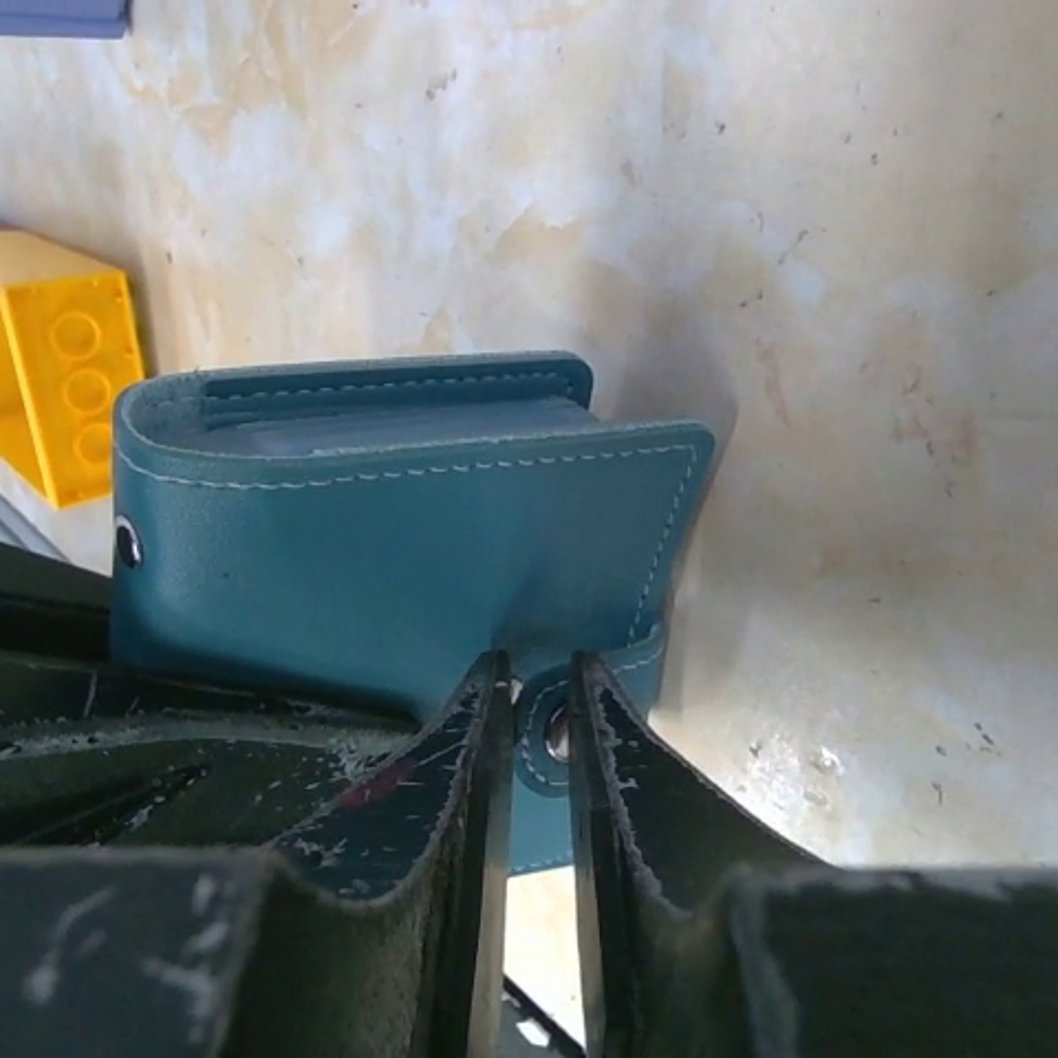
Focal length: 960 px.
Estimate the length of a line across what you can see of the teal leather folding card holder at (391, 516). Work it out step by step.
Actual span ≈ 9.0 cm
Edge pixels: (128, 392), (661, 676)
Span in the image = √((661 - 128)² + (676 - 392)²) = 604 px
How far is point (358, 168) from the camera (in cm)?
18.4
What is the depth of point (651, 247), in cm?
14.0
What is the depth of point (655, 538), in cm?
14.2
